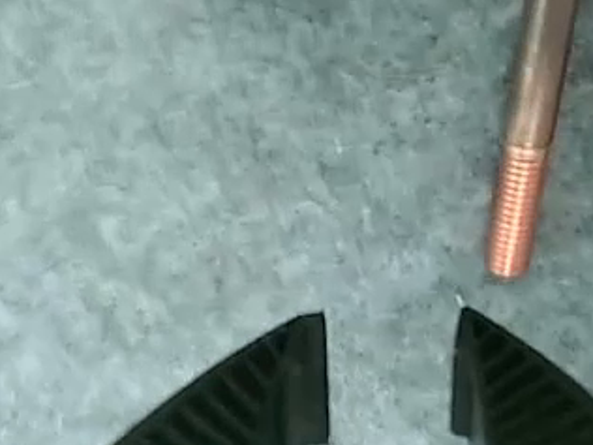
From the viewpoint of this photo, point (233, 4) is 17 cm away.
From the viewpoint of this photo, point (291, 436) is 12 cm away.
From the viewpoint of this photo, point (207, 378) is 12 cm away.
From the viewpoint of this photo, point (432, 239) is 18 cm away.
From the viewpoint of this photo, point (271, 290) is 19 cm away.
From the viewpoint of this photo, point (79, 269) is 19 cm away.
